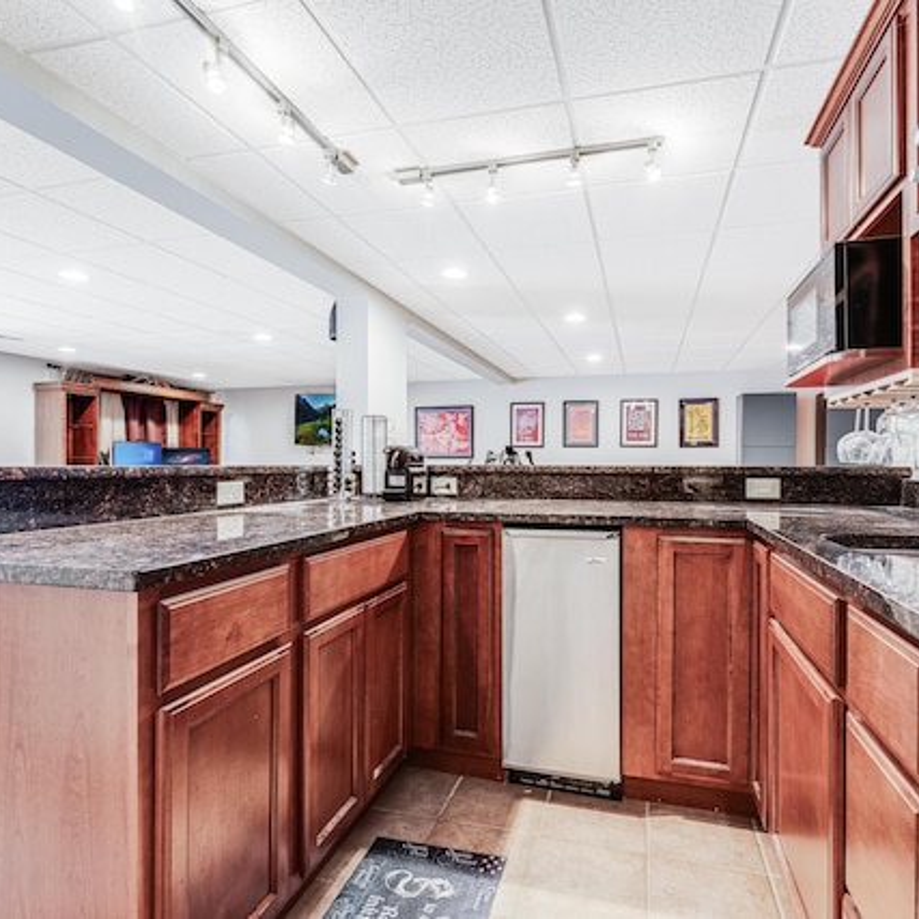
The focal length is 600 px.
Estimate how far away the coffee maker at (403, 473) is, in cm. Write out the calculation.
Endpoints: (406, 446), (406, 499)
Actual size ≈ 23.3 cm
Apparent size = 499 - 446 = 53 px
Distance = focal length · actual size / apparent size = 600 · 23.3 / 53 = 263.8 cm
